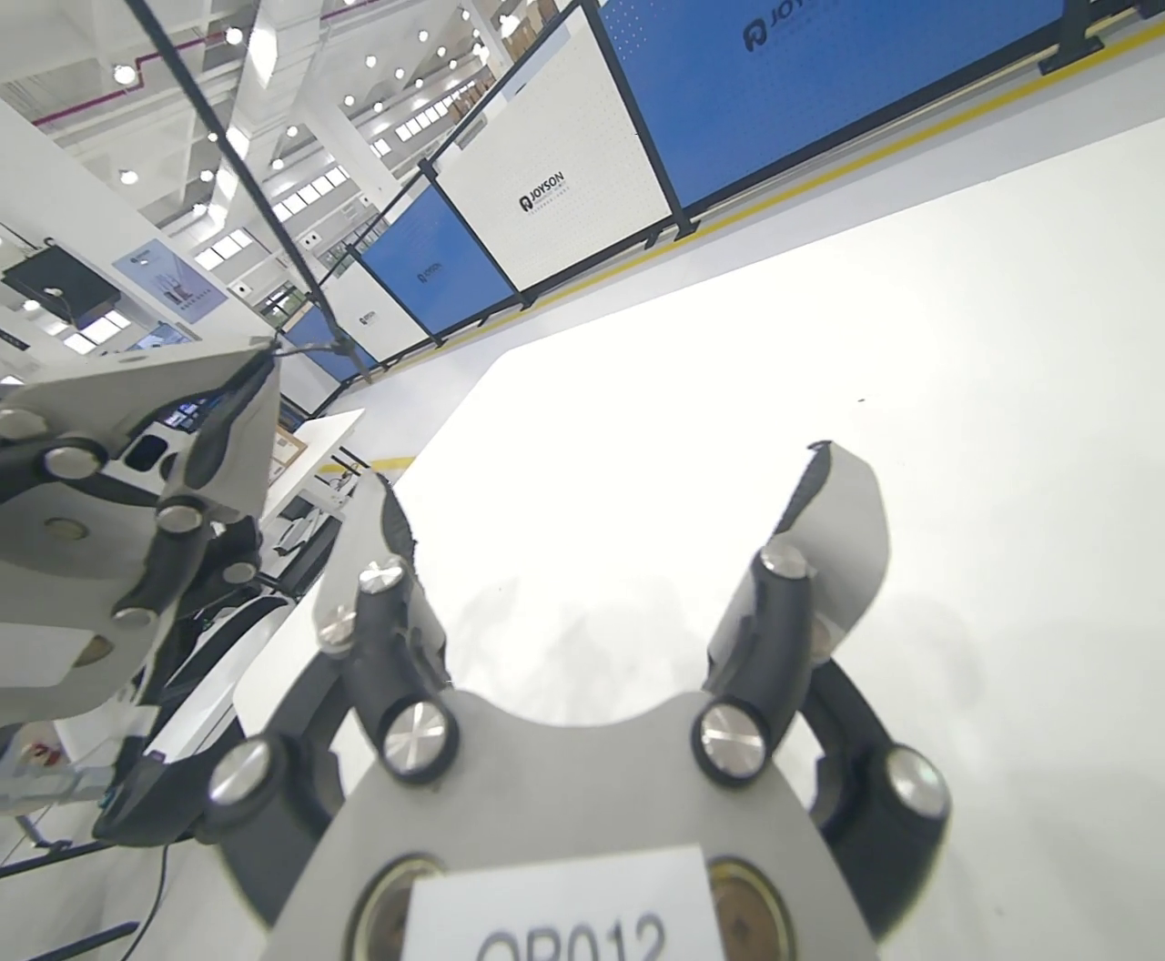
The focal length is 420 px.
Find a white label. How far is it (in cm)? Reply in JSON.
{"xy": [644, 905], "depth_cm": 4.3}
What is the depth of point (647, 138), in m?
1.98
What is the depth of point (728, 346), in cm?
35.6
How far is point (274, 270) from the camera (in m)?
4.87
